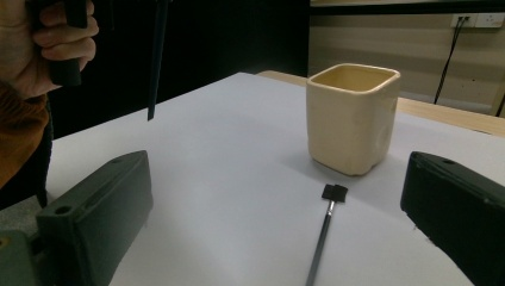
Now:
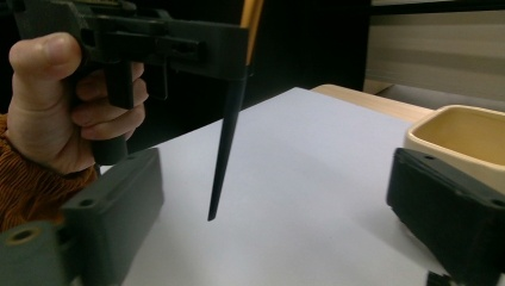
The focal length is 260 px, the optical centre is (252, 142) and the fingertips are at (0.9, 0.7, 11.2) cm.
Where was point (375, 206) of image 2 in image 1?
[299, 151]
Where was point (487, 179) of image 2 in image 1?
[352, 102]
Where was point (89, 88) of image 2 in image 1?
[51, 15]
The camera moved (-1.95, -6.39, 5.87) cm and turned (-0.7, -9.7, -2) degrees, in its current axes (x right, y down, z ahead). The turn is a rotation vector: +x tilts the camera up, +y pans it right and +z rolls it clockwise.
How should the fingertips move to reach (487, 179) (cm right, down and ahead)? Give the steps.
Same point in image 1: (352, 102)
Lens distortion: small
Corrected for the turn = (352, 102) rotated by (0.7, 9.7, 2) degrees = (408, 100)
Parallax in x = 408 - 487 = -79 px
Pixels from centre = 408 - 252 = 156 px
Depth = (focal length × move right - pixels from centre × move ahead) / parallax = (260 × (-1.95) - 156 × 5.87) / (-79) = (-507 - 915.72) / (-79) = -1422.72 / (-79) = 18.0 cm
Right of the camera ≈ 16.5 cm
Down from the camera ≈ 2.6 cm
From the fingertips = (right, down, depth) - fingertips = (16.5, 2.6, 18.0) - (0.9, 0.7, 11.2) = (15.6, 1.9, 6.8) cm
Would the fingertips close on that exact spot? no
